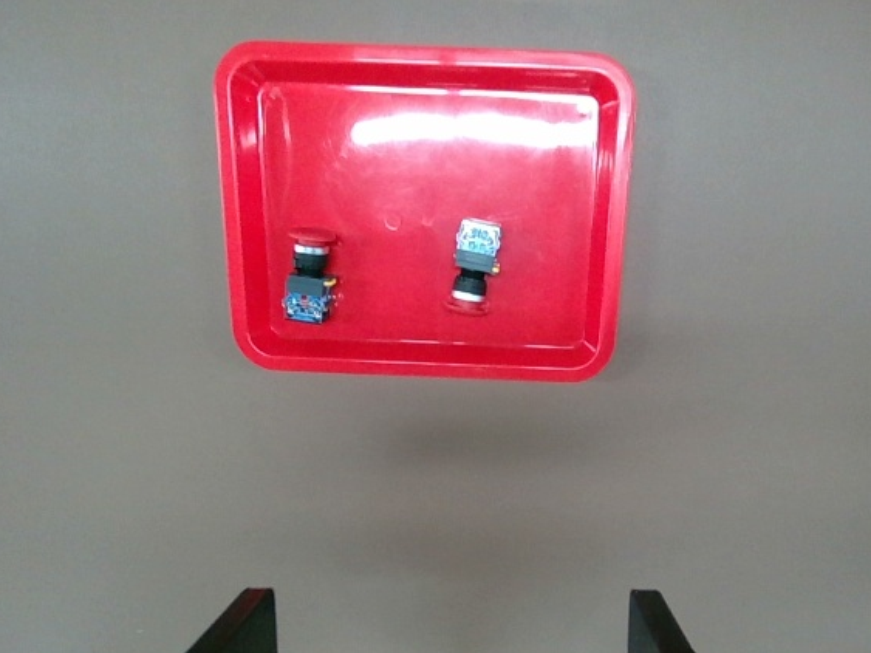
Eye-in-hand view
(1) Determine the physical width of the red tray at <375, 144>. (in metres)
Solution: Roughly 0.329 m.
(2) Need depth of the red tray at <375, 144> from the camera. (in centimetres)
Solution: The red tray at <375, 144> sits about 50.4 cm away.
